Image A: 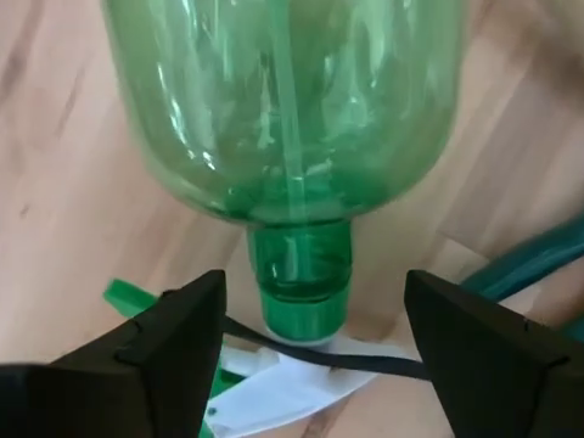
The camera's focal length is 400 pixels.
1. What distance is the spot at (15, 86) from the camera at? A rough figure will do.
roughly 0.16 m
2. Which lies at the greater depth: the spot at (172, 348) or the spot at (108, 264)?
the spot at (108, 264)
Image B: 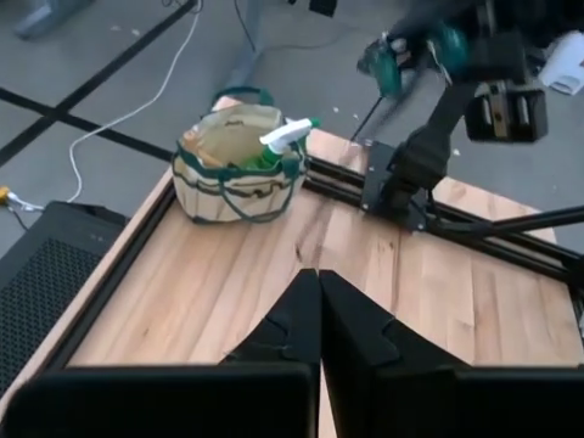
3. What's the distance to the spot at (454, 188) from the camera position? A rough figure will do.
roughly 0.84 m
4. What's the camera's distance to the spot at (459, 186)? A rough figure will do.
roughly 0.86 m
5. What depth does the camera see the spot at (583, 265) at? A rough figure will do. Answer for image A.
roughly 0.15 m
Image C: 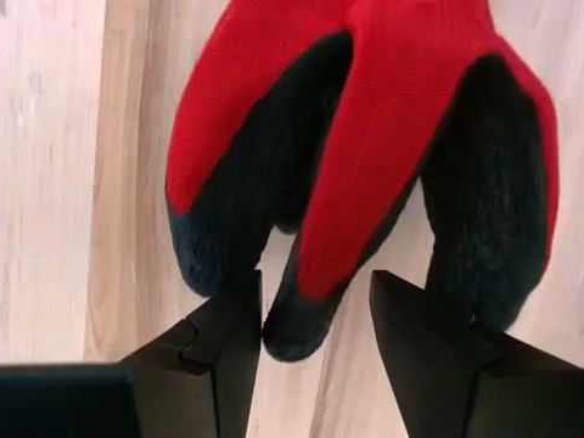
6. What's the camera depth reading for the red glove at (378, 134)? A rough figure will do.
roughly 0.08 m
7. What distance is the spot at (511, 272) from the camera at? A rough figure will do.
roughly 0.09 m
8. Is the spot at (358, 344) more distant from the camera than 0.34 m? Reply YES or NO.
NO
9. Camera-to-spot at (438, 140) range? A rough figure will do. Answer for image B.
roughly 0.62 m
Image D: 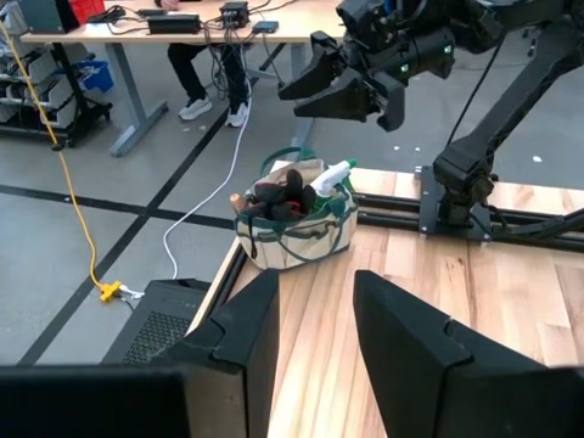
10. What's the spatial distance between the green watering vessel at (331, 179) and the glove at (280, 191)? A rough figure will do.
roughly 0.09 m
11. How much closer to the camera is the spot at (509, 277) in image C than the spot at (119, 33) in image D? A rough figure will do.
1.99 m
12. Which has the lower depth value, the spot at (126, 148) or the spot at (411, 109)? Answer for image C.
the spot at (411, 109)
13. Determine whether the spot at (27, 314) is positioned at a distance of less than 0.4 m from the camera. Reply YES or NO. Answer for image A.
YES
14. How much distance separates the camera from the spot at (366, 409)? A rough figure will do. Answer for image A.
roughly 0.16 m
